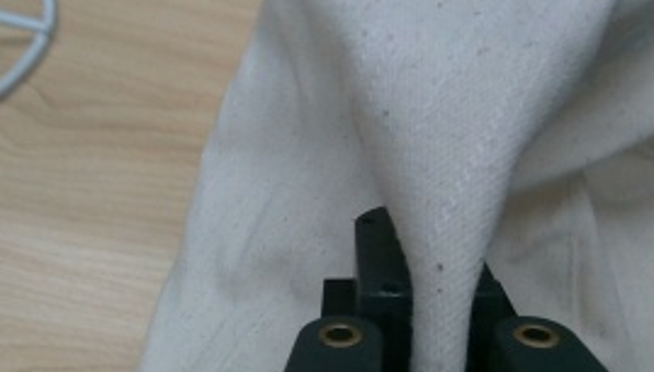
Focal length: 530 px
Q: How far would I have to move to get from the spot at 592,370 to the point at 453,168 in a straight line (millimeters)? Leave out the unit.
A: 35
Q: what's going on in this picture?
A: a black gripper is pinching a piece of off-white cloth above a light wood-grain surface, with a bit of white wire or tubing in the top left corner.
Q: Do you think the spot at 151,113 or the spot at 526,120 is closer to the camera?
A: spot at 526,120
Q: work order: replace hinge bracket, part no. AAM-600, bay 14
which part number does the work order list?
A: the part number is AAM-600.
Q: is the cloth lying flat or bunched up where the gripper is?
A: bunched up and pinched
